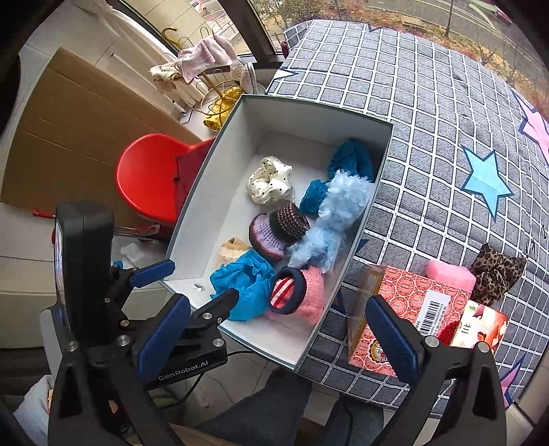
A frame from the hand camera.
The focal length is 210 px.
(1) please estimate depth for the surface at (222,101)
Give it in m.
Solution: Around 0.923 m.
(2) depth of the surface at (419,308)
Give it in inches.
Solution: About 4.5 in.
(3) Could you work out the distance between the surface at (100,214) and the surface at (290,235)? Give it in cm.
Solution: That's roughly 20.0 cm.
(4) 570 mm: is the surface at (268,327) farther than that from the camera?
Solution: Nope
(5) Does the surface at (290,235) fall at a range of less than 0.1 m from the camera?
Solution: Nope
